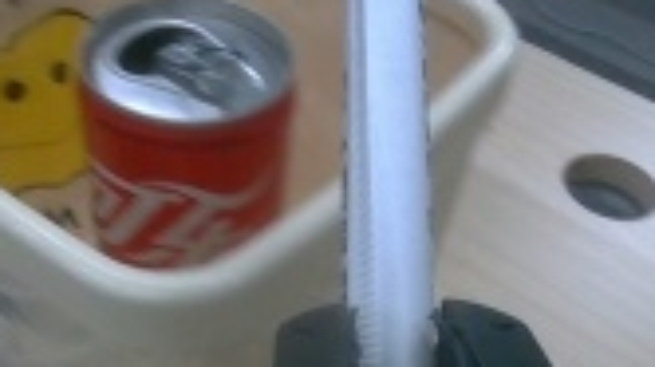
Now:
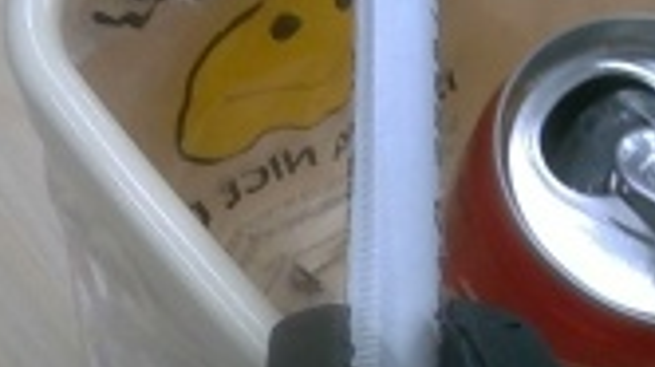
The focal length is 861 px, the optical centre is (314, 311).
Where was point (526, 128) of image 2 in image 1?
[109, 52]
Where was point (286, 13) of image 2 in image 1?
[12, 80]
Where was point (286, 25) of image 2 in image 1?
[15, 90]
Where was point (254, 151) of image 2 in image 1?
hidden
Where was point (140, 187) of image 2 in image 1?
out of view
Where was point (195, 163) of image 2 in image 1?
out of view
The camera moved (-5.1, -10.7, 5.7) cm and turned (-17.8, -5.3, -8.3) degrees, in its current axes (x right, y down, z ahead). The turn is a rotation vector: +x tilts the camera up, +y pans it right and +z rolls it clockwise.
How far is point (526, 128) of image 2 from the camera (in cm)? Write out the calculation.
Match in image 1: (109, 52)
Lens distortion: small
Without the rotation = (109, 52) rotated by (17.8, 5.3, 8.3) degrees = (232, -300)
Parallax in y = -300 − 128 = -428 px
Pixels from centre = -300 − 311 = -611 px
Depth = (focal length × move down − pixels from centre × move ahead) ÷ parallax = (861 × (-10.7) − (-611) × 5.7) ÷ (-428) = (-9212.7 − (-3482.7)) ÷ (-428) = -5730 ÷ (-428) = 13.4 cm
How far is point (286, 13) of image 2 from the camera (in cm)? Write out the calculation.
Match in image 1: (12, 80)
Lens distortion: small
Without the rotation = (12, 80) rotated by (17.8, 5.3, 8.3) degrees = (122, -275)
Parallax in y = -275 − 13 = -288 px
Pixels from centre = -275 − 311 = -586 px
Depth = (focal length × move down − pixels from centre × move ahead) ÷ parallax = (861 × (-10.7) − (-586) × 5.7) ÷ (-288) = (-9212.7 − (-3340.2)) ÷ (-288) = -5872.5 ÷ (-288) = 20.4 cm
